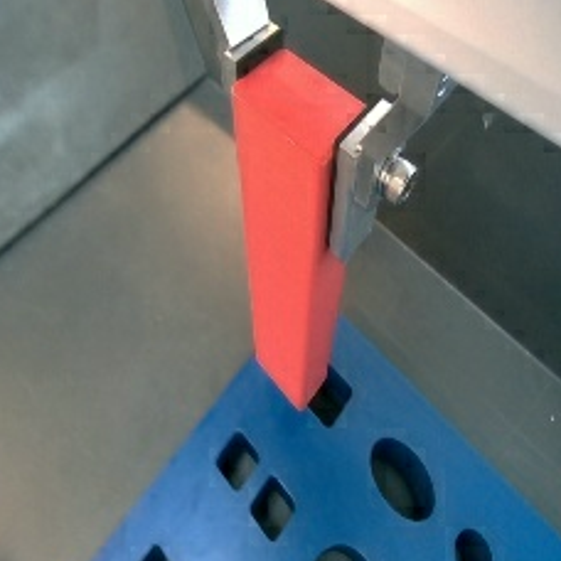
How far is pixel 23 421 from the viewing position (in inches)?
12.68

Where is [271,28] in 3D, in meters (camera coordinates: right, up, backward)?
(-0.003, 0.064, -0.128)

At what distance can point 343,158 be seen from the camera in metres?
0.109

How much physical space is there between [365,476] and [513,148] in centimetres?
20.3

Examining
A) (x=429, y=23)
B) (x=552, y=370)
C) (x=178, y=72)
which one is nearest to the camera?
(x=429, y=23)

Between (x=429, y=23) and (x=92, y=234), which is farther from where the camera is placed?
(x=92, y=234)

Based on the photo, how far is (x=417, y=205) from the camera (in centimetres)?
35.2

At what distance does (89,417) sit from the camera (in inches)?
12.68

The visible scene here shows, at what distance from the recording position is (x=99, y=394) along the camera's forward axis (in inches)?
12.96

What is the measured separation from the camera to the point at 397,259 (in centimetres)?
37.6

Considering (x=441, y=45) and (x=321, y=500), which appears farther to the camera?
(x=321, y=500)

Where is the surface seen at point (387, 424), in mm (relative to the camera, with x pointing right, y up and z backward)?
(73, -74, -264)

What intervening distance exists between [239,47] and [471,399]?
0.292m

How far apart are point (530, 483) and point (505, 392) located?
0.177ft

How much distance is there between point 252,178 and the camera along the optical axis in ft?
0.452

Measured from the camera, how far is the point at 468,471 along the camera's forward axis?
251 mm

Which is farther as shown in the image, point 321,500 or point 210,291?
point 210,291

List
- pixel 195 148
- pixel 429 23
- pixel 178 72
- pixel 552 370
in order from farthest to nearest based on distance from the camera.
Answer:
pixel 178 72 → pixel 195 148 → pixel 552 370 → pixel 429 23

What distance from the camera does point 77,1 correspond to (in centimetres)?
41.5

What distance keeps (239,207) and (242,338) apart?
0.114m

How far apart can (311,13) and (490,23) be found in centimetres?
32.3

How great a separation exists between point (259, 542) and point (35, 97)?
399 millimetres

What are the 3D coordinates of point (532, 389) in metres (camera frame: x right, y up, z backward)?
(0.212, -0.069, -0.321)
